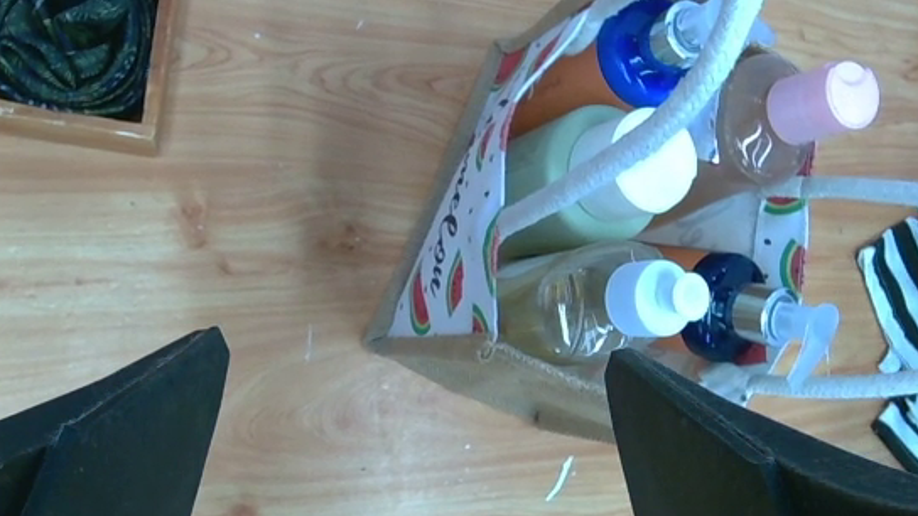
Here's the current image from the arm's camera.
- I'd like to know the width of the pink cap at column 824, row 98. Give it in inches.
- roughly 1.1 inches
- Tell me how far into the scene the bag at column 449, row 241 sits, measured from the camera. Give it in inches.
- Roughly 12.7 inches.
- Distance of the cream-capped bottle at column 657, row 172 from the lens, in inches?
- 11.4 inches from the camera.
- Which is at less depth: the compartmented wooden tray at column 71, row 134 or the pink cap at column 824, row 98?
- Should be the pink cap.
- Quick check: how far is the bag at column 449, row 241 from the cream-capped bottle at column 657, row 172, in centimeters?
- Straight line: 10.0 centimeters.
